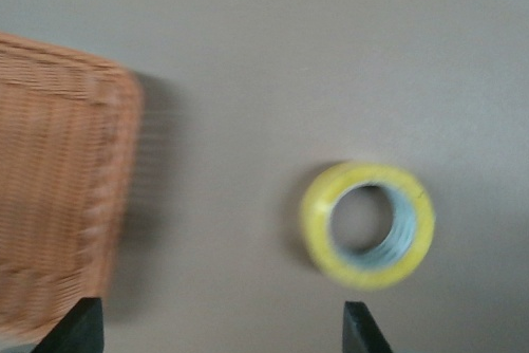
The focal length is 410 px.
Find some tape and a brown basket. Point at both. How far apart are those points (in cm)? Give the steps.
Tape: at (376, 268), depth ≈ 35.8 cm
Brown basket: at (24, 126), depth ≈ 37.9 cm
Offset across the image ≈ 34.5 cm
Depth offset = 37.9 - 35.8 = 2.1 cm
Straight-line distance = √(offset across the image² + depth offset²) = √(34.5² + 2.1²) = 34.6 cm
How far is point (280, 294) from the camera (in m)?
0.40
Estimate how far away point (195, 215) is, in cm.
39.1
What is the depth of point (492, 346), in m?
0.40
